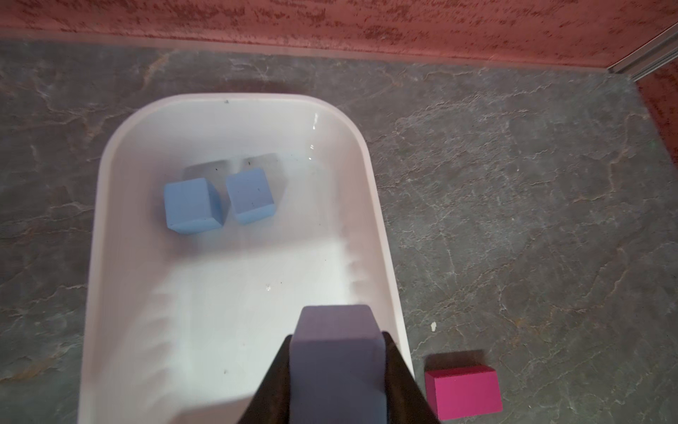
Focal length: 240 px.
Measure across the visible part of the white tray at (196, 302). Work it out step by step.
Actual size ~ 16.5 cm
Opposite edges: (91, 258), (390, 258)
Apparent size = 390 - 91 = 299 px
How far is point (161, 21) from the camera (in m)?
0.236
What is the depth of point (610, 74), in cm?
38.1
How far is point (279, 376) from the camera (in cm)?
7.3
